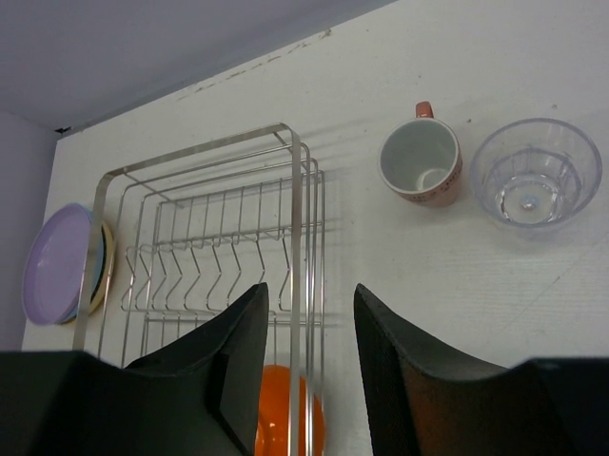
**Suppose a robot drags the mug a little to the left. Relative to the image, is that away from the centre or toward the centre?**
toward the centre

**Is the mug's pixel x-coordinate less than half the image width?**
no

